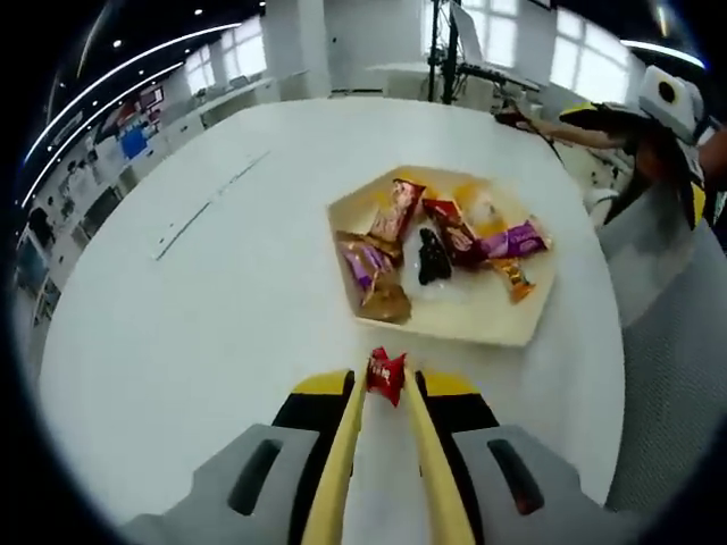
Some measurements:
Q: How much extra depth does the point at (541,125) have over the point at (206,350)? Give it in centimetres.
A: 30.5
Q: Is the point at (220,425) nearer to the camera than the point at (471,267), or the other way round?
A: point at (220,425)
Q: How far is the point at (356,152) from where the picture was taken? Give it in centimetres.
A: 35.6
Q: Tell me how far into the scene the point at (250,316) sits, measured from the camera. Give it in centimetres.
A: 18.3
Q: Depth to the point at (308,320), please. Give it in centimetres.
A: 18.1
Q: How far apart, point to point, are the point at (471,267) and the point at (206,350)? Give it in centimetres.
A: 24.7
